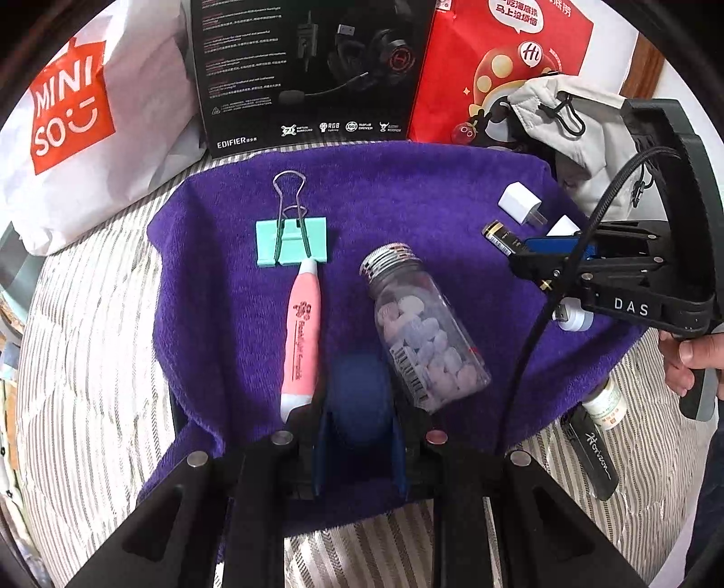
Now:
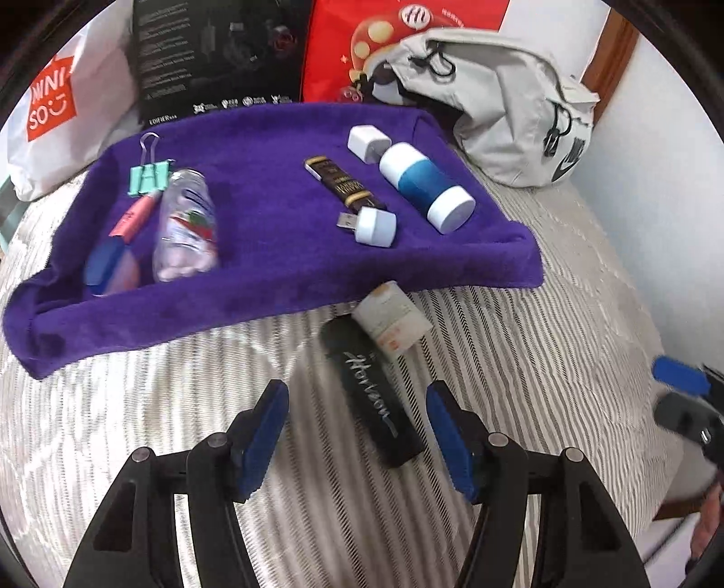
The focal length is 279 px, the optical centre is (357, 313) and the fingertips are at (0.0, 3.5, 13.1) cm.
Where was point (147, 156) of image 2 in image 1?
[286, 206]
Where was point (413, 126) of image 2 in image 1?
[542, 179]
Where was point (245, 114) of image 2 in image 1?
[388, 153]
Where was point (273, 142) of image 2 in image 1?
[420, 192]
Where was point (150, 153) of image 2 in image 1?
[292, 202]
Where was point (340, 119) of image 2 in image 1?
[479, 167]
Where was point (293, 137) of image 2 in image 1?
[439, 187]
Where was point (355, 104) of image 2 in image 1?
[491, 151]
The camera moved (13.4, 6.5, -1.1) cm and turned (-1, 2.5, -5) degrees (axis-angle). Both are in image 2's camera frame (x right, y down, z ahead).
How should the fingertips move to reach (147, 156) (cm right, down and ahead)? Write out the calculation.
In image 1: (286, 206)
Lens distortion: too large to triangulate
Depth ≈ 15.7 cm
Right of the camera ≈ -18.0 cm
Down from the camera ≈ -13.4 cm
From the fingertips = (right, down, depth) − fingertips = (-18.0, -13.4, 15.7) − (0.0, 3.5, 13.1) = (-18.0, -16.9, 2.6) cm
Between the fingers? no
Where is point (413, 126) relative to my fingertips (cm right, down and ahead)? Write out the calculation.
In image 1: (542, 179)
Lens distortion: too large to triangulate
Depth ≈ 23.4 cm
Right of the camera ≈ 5.7 cm
Down from the camera ≈ -19.1 cm
From the fingertips = (right, down, depth) − fingertips = (5.7, -19.1, 23.4) − (0.0, 3.5, 13.1) = (5.7, -22.6, 10.3) cm
Between the fingers? no
